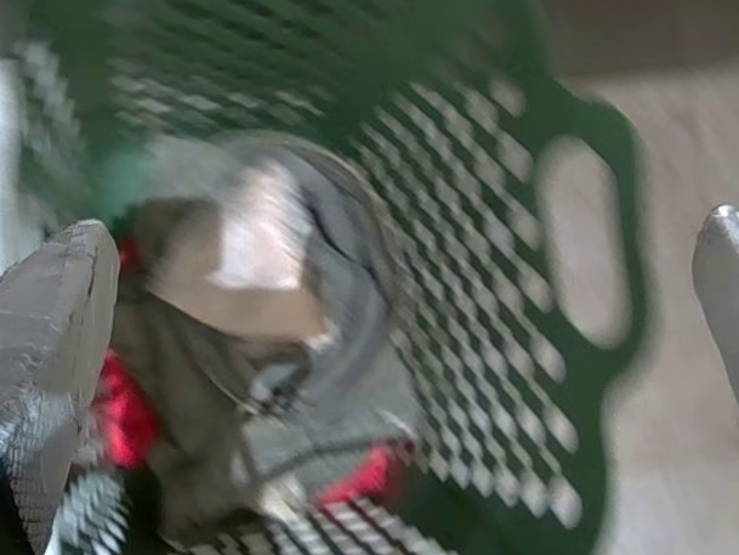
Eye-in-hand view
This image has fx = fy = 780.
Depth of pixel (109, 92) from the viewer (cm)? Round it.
Around 53 centimetres.
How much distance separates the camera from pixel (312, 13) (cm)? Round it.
About 49 centimetres.
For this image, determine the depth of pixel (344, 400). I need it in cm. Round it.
Maybe 60 centimetres.
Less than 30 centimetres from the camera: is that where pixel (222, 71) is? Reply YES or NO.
NO
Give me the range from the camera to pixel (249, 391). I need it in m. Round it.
Estimated at 0.57 metres.
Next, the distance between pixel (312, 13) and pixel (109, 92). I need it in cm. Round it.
Looks like 15 centimetres.
